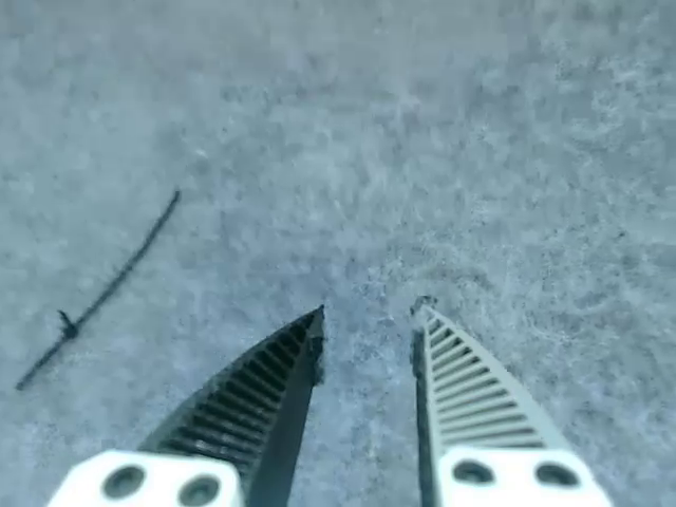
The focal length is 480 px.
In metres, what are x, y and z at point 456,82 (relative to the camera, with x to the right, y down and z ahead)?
(0.043, -0.062, 0.175)

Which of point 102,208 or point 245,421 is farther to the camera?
point 102,208

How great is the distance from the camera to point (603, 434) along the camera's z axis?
0.442 ft

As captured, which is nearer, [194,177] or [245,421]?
[245,421]

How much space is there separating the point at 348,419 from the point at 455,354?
65mm

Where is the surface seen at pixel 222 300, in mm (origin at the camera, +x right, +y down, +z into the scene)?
(-45, 19, 186)

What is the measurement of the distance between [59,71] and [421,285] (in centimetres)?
22.3

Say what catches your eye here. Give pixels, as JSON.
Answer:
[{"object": "thin black cord", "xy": [107, 294]}]

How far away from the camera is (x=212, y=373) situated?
0.179 m

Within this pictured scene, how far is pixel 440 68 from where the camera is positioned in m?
0.179

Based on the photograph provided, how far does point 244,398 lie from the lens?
0.097 metres

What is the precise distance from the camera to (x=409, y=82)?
0.596ft

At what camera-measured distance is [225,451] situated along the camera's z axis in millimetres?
84

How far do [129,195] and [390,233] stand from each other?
122 mm

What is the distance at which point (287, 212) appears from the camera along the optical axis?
7.30 inches

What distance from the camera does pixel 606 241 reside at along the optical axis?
14.6 centimetres

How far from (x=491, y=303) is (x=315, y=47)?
127 millimetres

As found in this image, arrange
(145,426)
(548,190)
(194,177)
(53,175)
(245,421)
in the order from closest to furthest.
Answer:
1. (245,421)
2. (548,190)
3. (145,426)
4. (194,177)
5. (53,175)
